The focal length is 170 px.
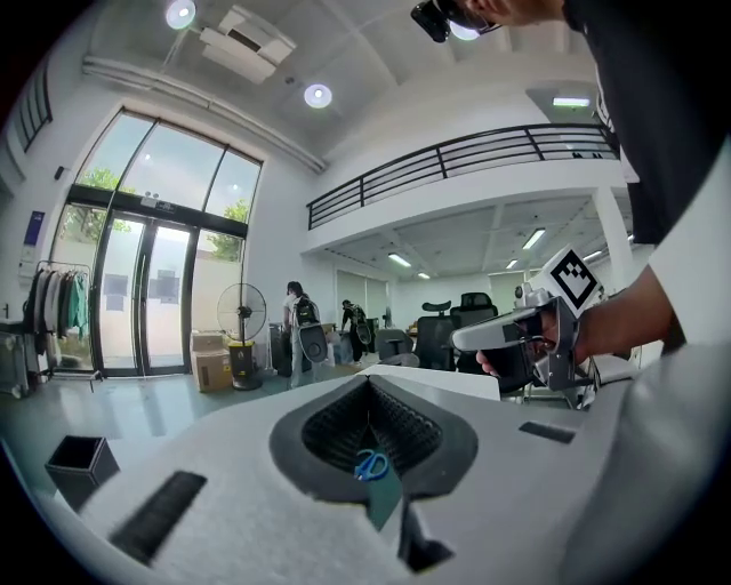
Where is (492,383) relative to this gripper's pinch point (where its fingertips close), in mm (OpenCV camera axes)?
(497, 319, 436)

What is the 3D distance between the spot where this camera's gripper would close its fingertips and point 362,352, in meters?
4.863

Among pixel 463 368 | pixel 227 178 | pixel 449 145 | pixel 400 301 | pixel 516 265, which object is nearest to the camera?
pixel 463 368

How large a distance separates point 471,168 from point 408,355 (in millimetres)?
2939

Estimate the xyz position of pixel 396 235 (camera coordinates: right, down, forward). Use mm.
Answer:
(653, -1147, 3524)

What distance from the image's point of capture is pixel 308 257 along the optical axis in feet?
13.925

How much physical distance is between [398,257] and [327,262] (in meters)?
1.971

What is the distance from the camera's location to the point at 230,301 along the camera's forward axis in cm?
242.0

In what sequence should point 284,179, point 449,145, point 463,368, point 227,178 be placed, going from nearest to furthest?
point 463,368
point 449,145
point 227,178
point 284,179

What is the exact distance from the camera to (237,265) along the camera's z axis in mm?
2951

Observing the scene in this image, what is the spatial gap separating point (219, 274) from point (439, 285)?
7043 millimetres

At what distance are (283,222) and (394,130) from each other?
3.261m

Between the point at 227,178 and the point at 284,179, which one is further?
the point at 284,179

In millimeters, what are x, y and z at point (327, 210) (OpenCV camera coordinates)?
(-943, -1933, 3930)

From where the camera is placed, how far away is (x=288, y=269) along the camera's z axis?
3724 millimetres

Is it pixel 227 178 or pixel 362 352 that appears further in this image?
pixel 362 352

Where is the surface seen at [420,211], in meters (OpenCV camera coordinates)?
(0.829, -1.184, 2.414)

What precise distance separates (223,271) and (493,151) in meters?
5.195

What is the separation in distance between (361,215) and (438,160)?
5.553 feet

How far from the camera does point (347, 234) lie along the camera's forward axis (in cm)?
321.4

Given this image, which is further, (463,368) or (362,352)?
(362,352)

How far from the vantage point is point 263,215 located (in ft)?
10.628

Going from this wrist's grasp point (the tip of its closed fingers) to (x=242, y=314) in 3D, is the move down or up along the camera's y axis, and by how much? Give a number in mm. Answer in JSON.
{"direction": "down", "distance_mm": 297}

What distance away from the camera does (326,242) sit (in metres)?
3.554

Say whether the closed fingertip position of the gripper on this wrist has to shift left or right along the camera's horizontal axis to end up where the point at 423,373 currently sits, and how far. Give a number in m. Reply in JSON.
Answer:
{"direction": "right", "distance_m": 0.274}

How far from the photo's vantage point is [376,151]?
3.220 m

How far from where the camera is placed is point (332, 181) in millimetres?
3944
